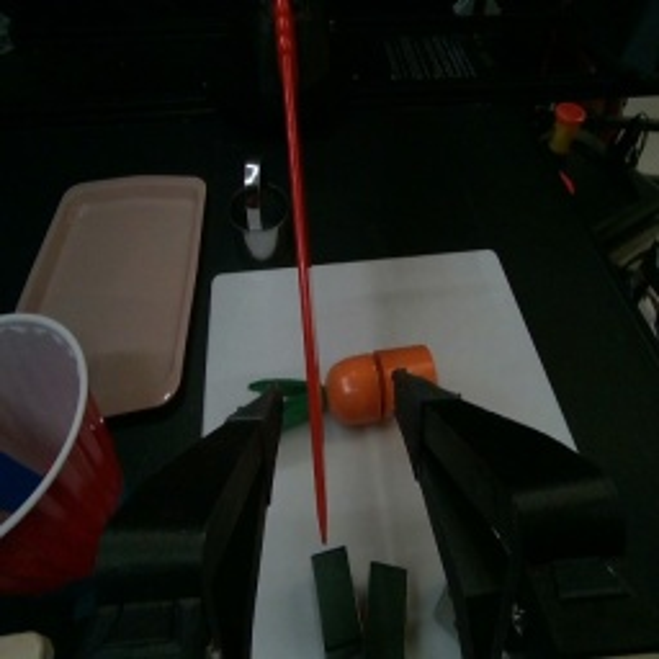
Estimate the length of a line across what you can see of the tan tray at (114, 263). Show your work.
Physical span ≈ 14.4 cm
Edges: (30, 279), (188, 302)
Apparent span = √((188 - 30)² + (302 - 279)²) = 160 px
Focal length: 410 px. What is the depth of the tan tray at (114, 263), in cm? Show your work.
Distance = focal length × physical span / apparent span = 410 × 14.4 / 160 = 36.9 cm
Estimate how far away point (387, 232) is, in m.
0.406
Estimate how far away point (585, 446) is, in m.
0.299
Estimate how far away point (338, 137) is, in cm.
48.3
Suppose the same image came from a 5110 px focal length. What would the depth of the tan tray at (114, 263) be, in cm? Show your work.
Distance = focal length × physical span / apparent span = 5110 × 14.4 / 160 = 459.9 cm
